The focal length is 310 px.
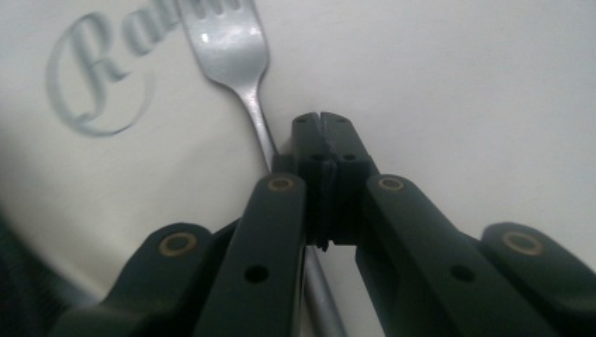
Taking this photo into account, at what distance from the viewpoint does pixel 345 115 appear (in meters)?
0.111

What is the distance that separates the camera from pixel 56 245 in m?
0.092

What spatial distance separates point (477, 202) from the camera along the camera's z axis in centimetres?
12.5

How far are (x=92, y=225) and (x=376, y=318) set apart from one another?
0.107 metres

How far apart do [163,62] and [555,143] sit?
0.523 feet

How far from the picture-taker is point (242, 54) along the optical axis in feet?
0.338

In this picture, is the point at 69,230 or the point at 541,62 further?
the point at 541,62

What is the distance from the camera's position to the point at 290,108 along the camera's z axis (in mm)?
107

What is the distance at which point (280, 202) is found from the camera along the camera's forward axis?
0.071 m

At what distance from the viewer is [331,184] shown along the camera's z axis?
82 mm

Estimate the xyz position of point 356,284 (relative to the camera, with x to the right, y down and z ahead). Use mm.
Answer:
(22, 44, 117)

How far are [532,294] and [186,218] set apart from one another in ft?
0.307

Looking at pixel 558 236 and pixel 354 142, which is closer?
pixel 354 142

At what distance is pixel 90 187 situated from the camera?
0.096 meters

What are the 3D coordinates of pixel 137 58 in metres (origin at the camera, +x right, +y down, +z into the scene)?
(-0.051, -0.035, 0.097)

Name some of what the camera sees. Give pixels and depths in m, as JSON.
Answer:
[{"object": "fork", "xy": [234, 59], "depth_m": 0.102}]

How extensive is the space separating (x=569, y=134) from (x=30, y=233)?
20.5 centimetres
